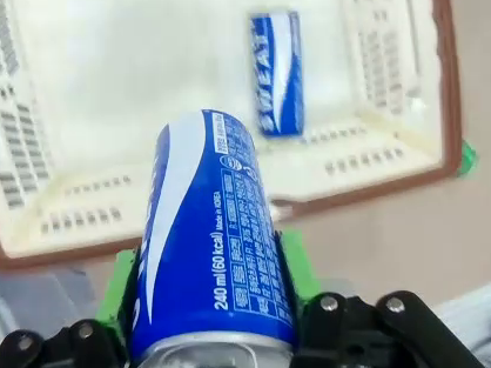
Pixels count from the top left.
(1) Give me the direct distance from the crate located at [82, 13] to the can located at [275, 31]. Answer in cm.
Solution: ~21.1 centimeters
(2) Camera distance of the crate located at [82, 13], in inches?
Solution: ~17.5 inches
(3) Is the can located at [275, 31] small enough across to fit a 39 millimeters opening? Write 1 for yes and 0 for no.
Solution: 0
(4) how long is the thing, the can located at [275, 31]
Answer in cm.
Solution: ~13.5 centimeters
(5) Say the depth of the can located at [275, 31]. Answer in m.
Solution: ~0.445 meters
